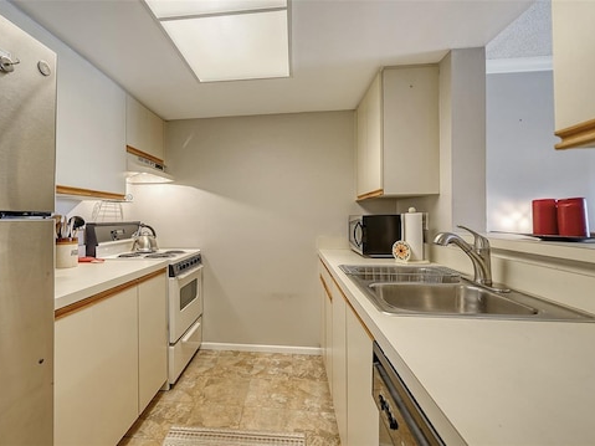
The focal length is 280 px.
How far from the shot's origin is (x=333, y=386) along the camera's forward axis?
1.75 metres

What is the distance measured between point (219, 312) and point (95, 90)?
6.59 feet

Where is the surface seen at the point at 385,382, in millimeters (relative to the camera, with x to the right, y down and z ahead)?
(211, 399, 739)

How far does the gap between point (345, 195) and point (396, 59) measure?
1123mm

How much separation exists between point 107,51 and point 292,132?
5.05 feet

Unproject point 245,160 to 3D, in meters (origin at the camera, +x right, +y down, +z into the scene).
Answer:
(-0.52, -0.58, 2.59)

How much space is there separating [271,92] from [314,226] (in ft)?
3.91

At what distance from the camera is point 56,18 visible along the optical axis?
1162mm

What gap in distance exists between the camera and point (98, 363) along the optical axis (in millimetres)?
1125

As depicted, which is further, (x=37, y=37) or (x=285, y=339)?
(x=285, y=339)

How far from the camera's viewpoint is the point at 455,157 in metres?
1.75

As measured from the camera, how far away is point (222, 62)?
168 cm

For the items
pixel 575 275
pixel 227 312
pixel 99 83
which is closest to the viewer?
pixel 575 275

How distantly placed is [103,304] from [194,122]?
1938mm

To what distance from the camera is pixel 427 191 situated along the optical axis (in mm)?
1897

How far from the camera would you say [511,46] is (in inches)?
82.3

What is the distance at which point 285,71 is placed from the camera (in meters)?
1.84

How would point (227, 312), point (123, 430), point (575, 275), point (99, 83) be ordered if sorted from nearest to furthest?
point (575, 275)
point (123, 430)
point (99, 83)
point (227, 312)

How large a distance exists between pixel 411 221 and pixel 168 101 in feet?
6.66

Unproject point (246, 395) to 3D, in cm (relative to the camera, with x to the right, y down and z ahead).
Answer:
(-37, 121, 191)

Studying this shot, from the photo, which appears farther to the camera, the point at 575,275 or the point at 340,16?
the point at 340,16

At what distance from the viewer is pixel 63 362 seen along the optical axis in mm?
917

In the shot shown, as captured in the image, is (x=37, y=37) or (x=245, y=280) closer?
(x=37, y=37)
